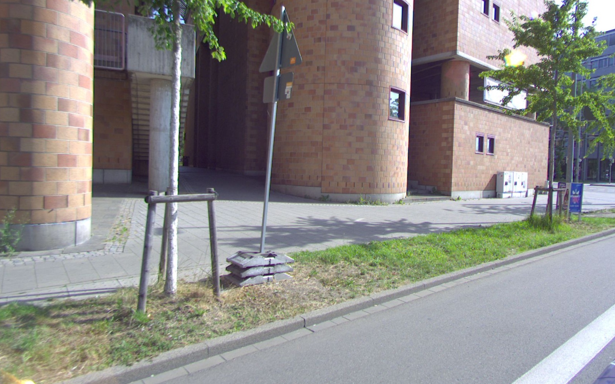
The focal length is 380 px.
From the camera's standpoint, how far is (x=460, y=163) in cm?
1742

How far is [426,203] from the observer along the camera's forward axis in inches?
576

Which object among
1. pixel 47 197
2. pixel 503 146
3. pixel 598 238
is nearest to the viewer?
pixel 47 197

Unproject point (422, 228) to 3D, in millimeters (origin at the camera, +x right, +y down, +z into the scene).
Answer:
(2662, 818, 8828)

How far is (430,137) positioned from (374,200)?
5.99 m

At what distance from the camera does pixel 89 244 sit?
6.04m

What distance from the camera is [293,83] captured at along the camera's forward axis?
4657 millimetres

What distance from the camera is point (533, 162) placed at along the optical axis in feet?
75.3

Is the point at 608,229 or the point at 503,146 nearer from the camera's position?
the point at 608,229

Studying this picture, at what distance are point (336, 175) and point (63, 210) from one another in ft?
30.0

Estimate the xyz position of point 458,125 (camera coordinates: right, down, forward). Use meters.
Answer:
(6.90, -2.93, 17.12)

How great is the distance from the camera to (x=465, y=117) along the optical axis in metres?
17.5

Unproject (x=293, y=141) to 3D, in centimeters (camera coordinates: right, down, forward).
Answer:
(-53, -182, 1418)

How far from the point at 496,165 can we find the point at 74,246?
766 inches

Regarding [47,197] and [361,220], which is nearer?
[47,197]

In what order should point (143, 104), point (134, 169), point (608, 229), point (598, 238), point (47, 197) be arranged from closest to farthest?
point (47, 197), point (598, 238), point (608, 229), point (143, 104), point (134, 169)

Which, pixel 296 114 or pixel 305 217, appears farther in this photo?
pixel 296 114

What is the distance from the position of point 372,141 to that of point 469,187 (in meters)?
7.13

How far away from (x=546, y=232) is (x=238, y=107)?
16.1 m

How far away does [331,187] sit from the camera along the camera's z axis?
13679mm

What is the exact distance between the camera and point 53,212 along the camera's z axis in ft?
18.7

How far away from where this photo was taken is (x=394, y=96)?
17.0 m

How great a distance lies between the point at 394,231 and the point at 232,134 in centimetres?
1608
